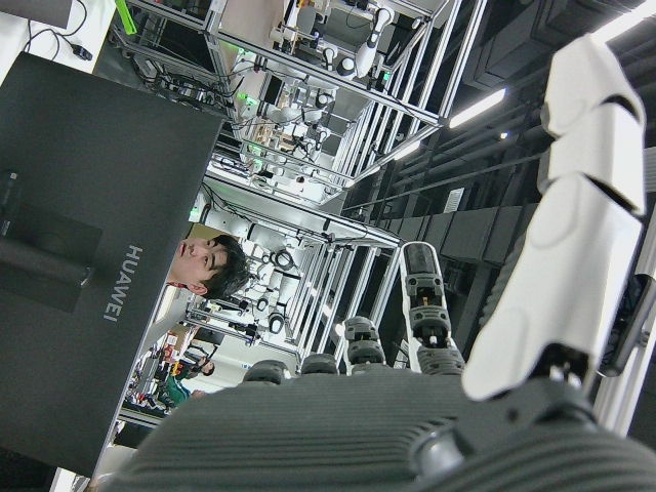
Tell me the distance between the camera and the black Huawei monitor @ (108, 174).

66.4 cm

